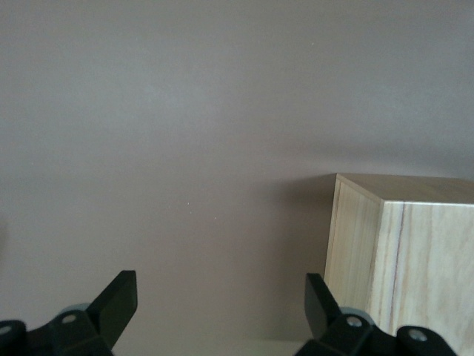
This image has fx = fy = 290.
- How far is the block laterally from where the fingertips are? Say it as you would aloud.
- right twenty-four centimetres
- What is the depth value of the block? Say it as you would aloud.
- forty-one centimetres
